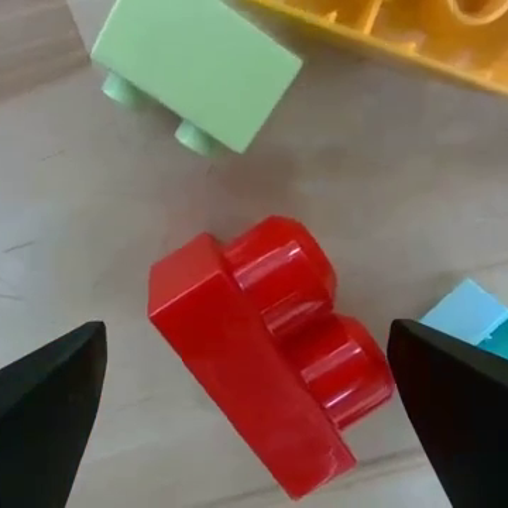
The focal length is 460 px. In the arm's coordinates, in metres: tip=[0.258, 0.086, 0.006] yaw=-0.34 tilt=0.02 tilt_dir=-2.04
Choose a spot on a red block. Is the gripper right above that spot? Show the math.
Red block: pixel (264, 352)
Where the gripper would land: (250, 337)
Error right in the picture ≈ 0.002 m
Error up in the picture ≈ 0.003 m
Picture right, in the arm's axes = (cos(yaw), sin(yaw)) = (cos(-0.34), sin(-0.34)) = (0.943, -0.333)
Picture up, in the arm's axes = (-sin(yaw), cos(yaw)) = (0.333, 0.943)
Move = error right × picture right + error up × picture up = 0.002 × (0.943, -0.333) + 0.003 × (0.333, 0.943) = (0.003, 0.002) m
Target = tip + move = (0.258, 0.086) + (0.003, 0.002) = (0.261, 0.088) m
Distance to move = √(0.003² + 0.002²) = 0.004 m
Lined up (within 0.02 m)? 0.004 < 0.02, so yes
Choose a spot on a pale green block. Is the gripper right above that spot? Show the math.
Pale green block: pixel (194, 64)
Where the gripper would land: (250, 337)
Error right in the picture ≈ -0.012 m
Error up in the picture ≈ 0.061 m
Picture right, in the arm's axes = (cos(yaw), sin(yaw)) = (cos(-0.34), sin(-0.34)) = (0.943, -0.333)
Picture up, in the arm's axes = (-sin(yaw), cos(yaw)) = (0.333, 0.943)
Move = error right × picture right + error up × picture up = -0.012 × (0.943, -0.333) + 0.061 × (0.333, 0.943) = (0.009, 0.062) m
Target = tip + move = (0.258, 0.086) + (0.009, 0.062) = (0.267, 0.148) m
Distance to move = √(0.009² + 0.062²) = 0.063 m
Lined up (within 0.02 m)? 0.063 ≥ 0.02, so no
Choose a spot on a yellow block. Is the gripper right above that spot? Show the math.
Yellow block: pixel (431, 33)
Where the gripper would land: (250, 337)
Error right in the picture ≈ 0.034 m
Error up in the picture ≈ 0.067 m
Picture right, in the arm's axes = (cos(yaw), sin(yaw)) = (cos(-0.34), sin(-0.34)) = (0.943, -0.333)
Picture up, in the arm's axes = (-sin(yaw), cos(yaw)) = (0.333, 0.943)
Move = error right × picture right + error up × picture up = 0.034 × (0.943, -0.333) + 0.067 × (0.333, 0.943) = (0.054, 0.052) m
Target = tip + move = (0.258, 0.086) + (0.054, 0.052) = (0.312, 0.138) m
Distance to move = √(0.054² + 0.052²) = 0.075 m
Lined up (within 0.02 m)? 0.075 ≥ 0.02, so no
